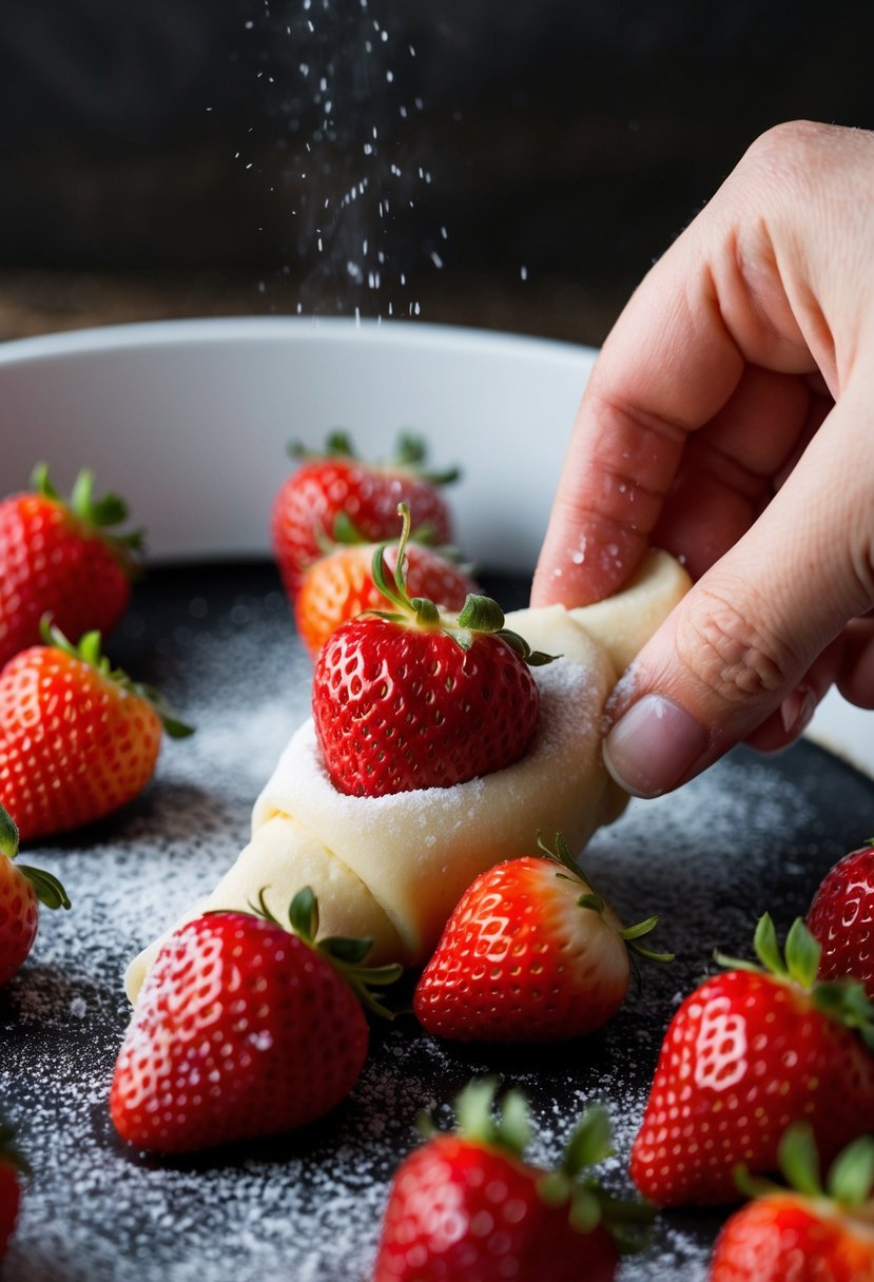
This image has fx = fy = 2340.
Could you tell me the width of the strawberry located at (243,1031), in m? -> 0.032 m or so.
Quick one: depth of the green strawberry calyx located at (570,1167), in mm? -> The depth is 294 mm.
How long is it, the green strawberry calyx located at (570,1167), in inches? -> I'd say 1.1 in.
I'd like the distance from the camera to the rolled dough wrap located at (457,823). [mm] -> Maybe 360 mm.
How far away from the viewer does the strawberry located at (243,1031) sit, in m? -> I'd say 0.320 m.
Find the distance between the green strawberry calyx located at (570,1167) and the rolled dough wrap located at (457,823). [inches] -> Close to 3.1 in.
